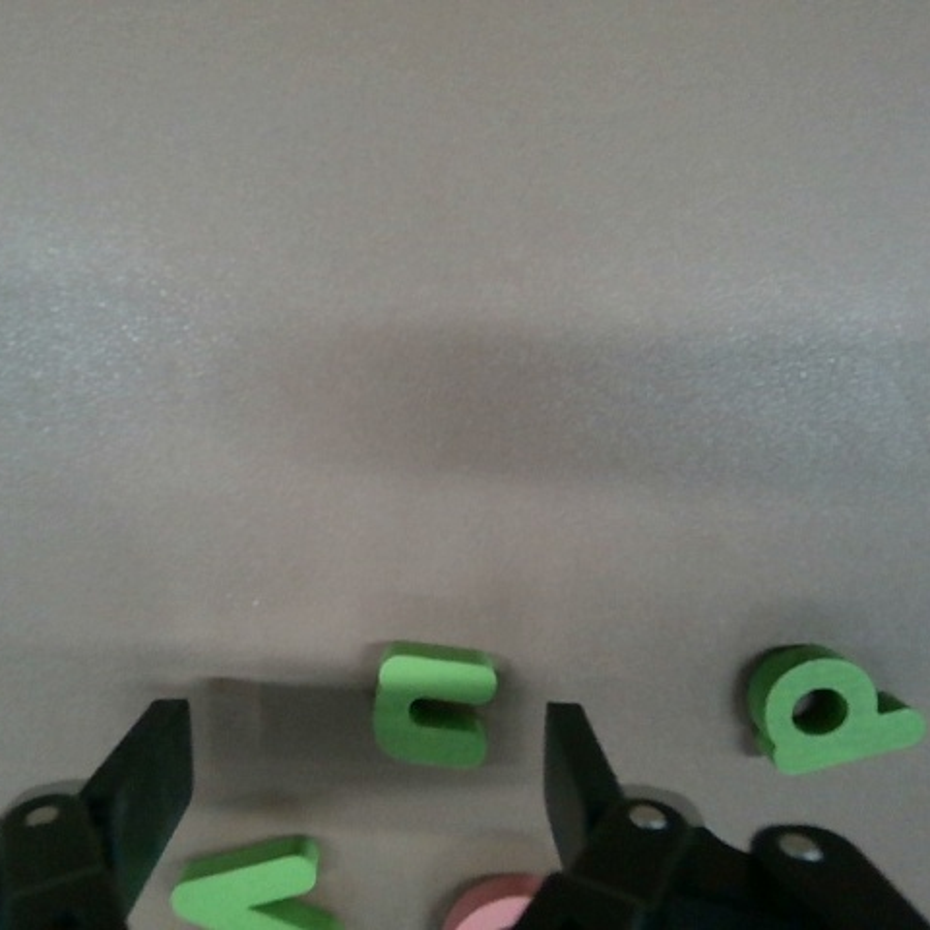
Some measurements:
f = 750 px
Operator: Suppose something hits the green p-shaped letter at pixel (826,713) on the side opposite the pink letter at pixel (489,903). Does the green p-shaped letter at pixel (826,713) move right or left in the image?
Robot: Left
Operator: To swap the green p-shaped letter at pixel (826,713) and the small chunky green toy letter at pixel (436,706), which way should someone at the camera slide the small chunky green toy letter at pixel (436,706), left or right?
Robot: Right
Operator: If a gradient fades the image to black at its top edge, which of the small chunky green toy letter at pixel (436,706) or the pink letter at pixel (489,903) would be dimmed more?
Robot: The small chunky green toy letter
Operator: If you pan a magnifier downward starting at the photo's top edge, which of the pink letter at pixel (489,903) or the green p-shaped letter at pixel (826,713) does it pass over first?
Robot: The green p-shaped letter
